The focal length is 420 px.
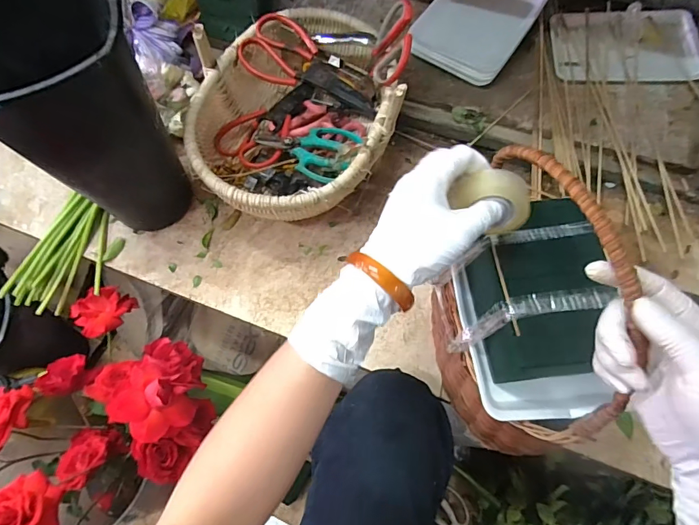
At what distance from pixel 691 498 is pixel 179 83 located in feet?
2.689

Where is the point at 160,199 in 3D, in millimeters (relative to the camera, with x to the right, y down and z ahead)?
(-273, -90, 609)

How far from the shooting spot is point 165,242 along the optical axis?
650mm

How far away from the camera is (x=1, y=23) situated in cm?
49.3

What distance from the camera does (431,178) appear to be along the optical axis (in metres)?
0.327

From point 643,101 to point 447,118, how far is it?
318 mm

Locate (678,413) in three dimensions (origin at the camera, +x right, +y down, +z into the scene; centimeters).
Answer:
(20.2, 9.3, 26.2)

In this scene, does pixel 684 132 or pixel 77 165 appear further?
pixel 684 132

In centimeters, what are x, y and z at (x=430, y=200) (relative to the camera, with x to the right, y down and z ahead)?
(6.1, -4.7, 32.4)

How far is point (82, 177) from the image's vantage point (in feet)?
1.692

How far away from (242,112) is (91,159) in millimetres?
265

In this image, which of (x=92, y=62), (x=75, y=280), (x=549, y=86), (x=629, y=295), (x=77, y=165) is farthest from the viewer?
(x=549, y=86)

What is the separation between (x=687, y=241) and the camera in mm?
625

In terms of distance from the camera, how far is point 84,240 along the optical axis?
2.126 feet

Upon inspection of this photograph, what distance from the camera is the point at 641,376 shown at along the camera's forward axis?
283 mm

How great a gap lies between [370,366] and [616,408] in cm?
29.0

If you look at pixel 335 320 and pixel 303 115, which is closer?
pixel 335 320

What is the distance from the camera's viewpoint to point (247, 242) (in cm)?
64.6

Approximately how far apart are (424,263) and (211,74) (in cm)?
47.1

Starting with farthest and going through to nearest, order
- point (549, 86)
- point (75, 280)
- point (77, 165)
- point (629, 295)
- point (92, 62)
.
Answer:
1. point (549, 86)
2. point (75, 280)
3. point (77, 165)
4. point (92, 62)
5. point (629, 295)

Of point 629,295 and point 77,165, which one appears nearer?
point 629,295

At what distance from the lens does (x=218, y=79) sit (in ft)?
2.029

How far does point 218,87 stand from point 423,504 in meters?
0.612
